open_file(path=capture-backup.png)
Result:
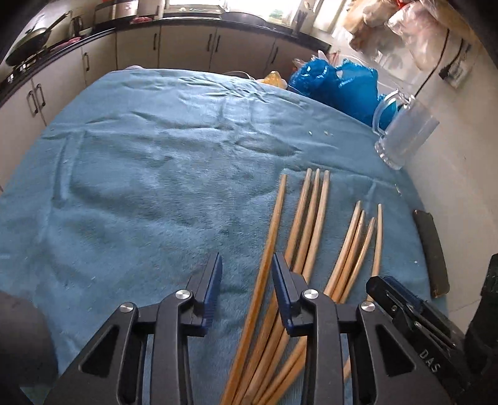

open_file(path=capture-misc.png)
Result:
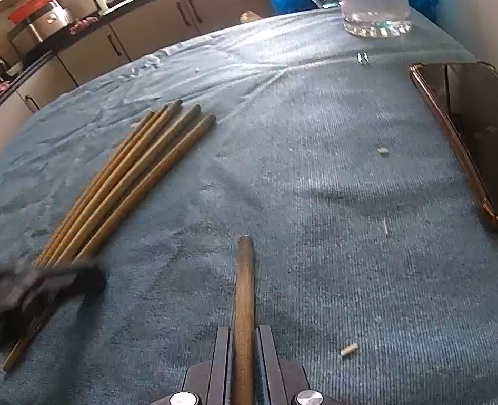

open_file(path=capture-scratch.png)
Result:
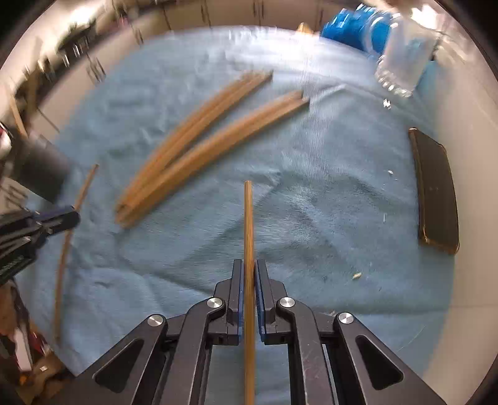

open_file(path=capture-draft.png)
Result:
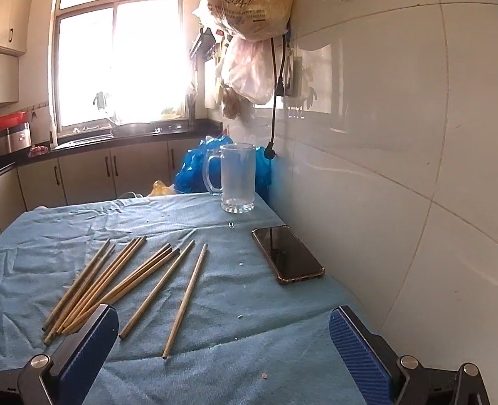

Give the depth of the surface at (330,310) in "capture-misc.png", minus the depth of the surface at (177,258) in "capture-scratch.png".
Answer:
-23 mm
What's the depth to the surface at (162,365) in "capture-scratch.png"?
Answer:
52 mm
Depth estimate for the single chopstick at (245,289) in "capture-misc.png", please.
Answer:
134 mm
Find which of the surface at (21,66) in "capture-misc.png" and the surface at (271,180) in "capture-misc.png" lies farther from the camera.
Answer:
the surface at (21,66) in "capture-misc.png"
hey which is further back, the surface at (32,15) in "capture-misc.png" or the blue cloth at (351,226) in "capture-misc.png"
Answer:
the surface at (32,15) in "capture-misc.png"
